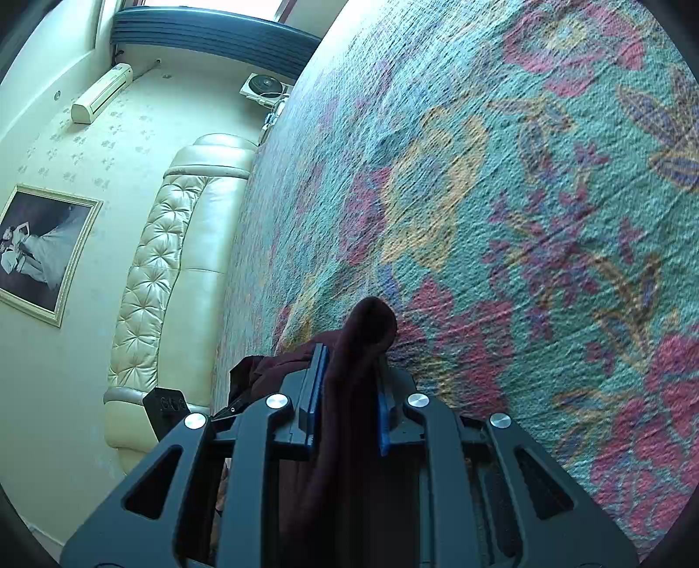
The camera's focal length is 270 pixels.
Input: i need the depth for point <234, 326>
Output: Around 27.9 in.
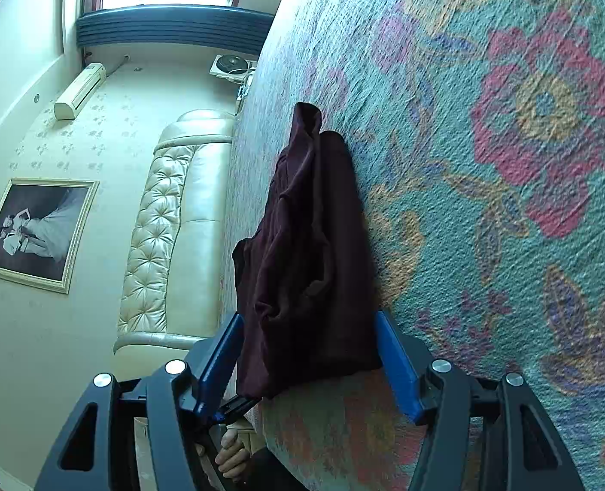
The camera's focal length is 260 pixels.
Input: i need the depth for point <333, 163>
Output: Around 6.9 in.
